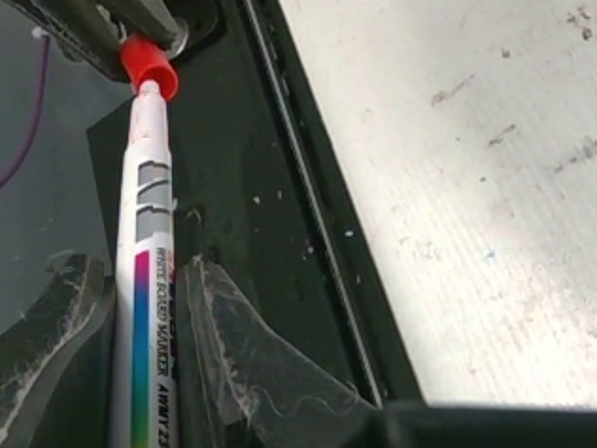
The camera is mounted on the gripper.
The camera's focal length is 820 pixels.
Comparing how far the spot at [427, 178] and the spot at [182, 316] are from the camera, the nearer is the spot at [182, 316].
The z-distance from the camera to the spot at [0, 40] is 623 millimeters.
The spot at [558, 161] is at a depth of 368 millimeters.
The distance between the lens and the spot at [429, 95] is 408 millimeters.
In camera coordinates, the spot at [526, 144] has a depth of 378 millimeters.
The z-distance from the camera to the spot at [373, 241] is 409 millimeters.
